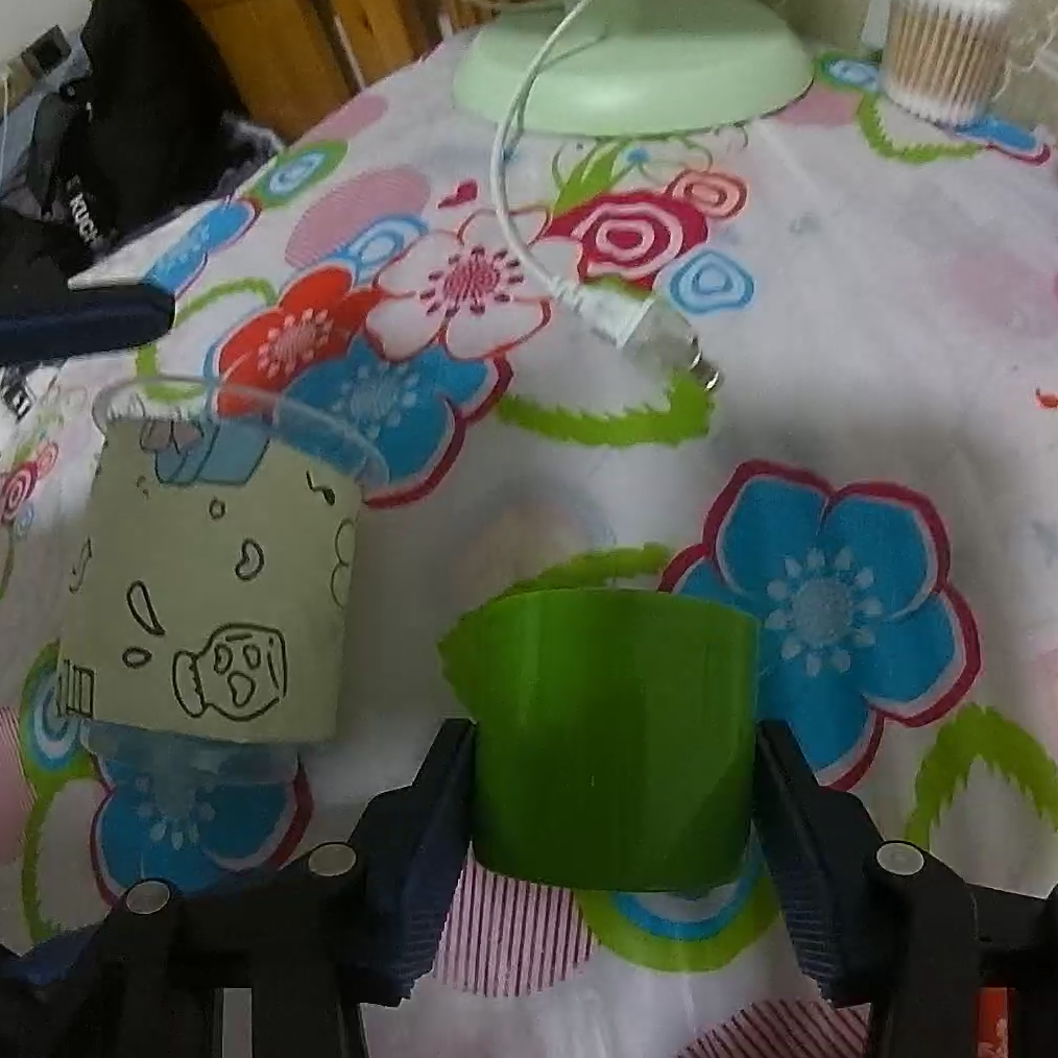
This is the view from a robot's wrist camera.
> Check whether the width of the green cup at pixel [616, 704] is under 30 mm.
No
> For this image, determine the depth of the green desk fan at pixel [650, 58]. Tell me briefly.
208 mm, roughly.
